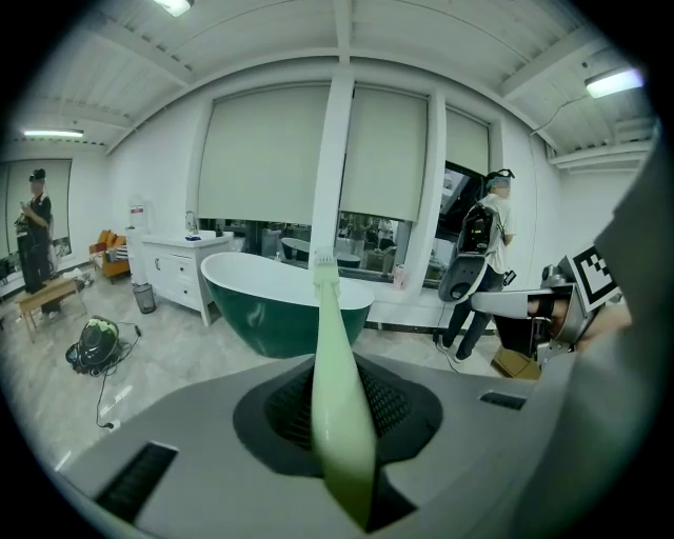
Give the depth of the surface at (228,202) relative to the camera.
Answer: 146.4 centimeters
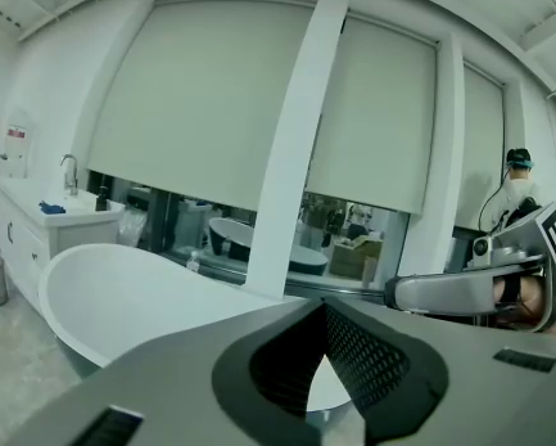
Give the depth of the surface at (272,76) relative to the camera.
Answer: 101.5 centimeters
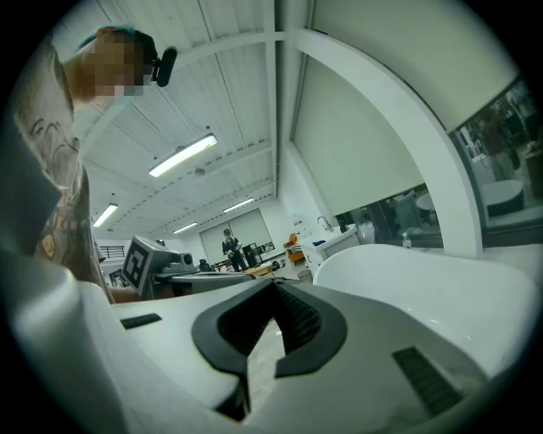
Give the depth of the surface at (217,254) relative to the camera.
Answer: 531.5 centimeters
